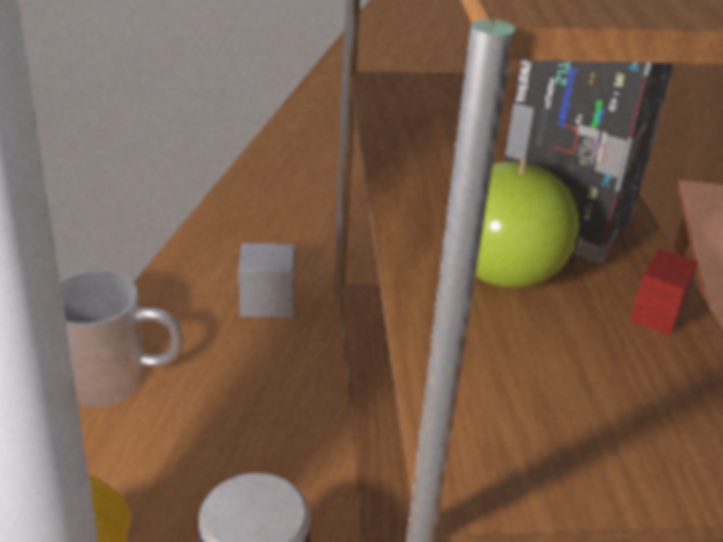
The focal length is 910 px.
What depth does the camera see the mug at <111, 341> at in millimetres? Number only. 739
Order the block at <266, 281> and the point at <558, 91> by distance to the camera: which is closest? point at <558, 91>
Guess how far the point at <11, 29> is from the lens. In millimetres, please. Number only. 319
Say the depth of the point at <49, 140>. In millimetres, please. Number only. 2598
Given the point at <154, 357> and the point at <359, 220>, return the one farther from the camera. point at <359, 220>
